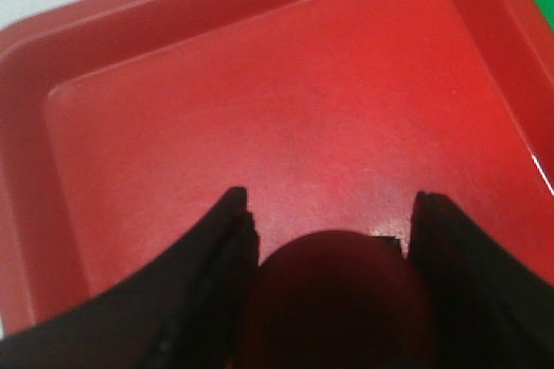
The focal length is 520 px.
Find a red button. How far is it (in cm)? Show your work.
Position in the image: (334, 309)
Edges: (244, 309), (429, 309)
Apparent span = 429 - 244 = 185 px
Actual span ≈ 3.6 cm
Distance = focal length × actual span / apparent span = 520 × 3.6 / 185 = 10.1 cm
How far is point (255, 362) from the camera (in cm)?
9.5
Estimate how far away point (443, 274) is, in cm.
10.0
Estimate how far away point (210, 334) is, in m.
0.086
